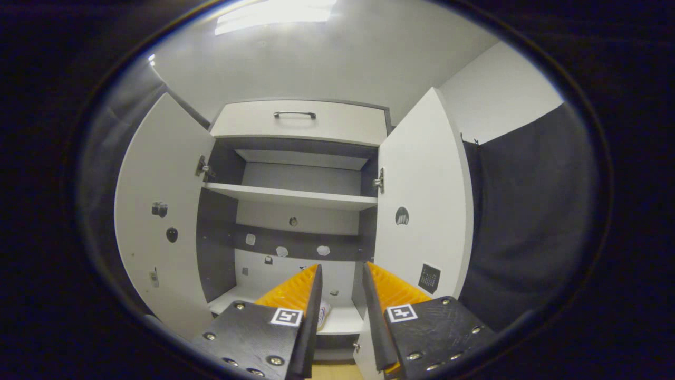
[INFO] range to the spot at (415,92): 171.3 centimeters
[INFO] range to the spot at (359,107): 45.5 centimeters
[INFO] range to the spot at (199,248): 34.3 centimeters
[INFO] range to the spot at (308,75): 151.6 centimeters
[INFO] range to the spot at (308,305): 7.7 centimeters
[INFO] range to the spot at (311,68): 140.9 centimeters
[INFO] range the spot at (419,178) to the spot at (199,248): 58.0 centimeters
